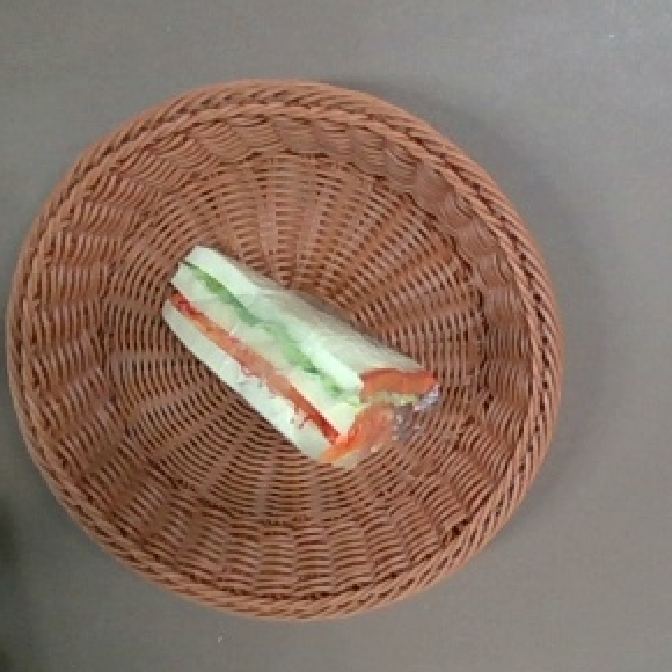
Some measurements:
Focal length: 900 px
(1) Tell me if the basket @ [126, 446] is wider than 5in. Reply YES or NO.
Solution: YES
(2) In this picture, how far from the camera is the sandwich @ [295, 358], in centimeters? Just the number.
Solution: 42.2
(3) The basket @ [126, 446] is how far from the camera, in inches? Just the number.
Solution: 20.6
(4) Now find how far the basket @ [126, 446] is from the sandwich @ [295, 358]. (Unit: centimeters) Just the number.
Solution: 16.1
